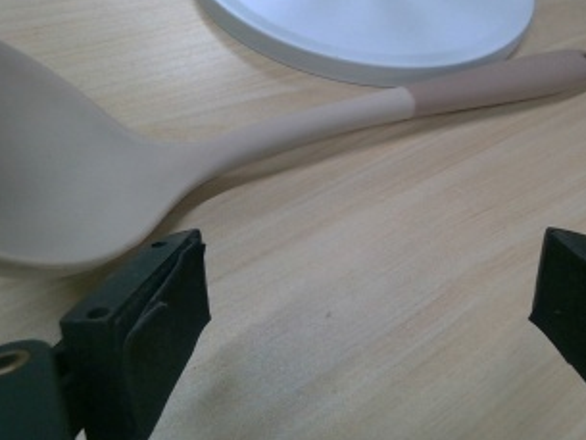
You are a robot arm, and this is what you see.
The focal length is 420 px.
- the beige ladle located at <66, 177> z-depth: 15.3 cm
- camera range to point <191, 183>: 15.9 cm
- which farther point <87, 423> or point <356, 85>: point <356, 85>
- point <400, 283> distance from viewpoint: 14.8 cm
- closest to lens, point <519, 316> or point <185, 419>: point <185, 419>
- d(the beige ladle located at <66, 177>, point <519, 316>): 16.8 cm
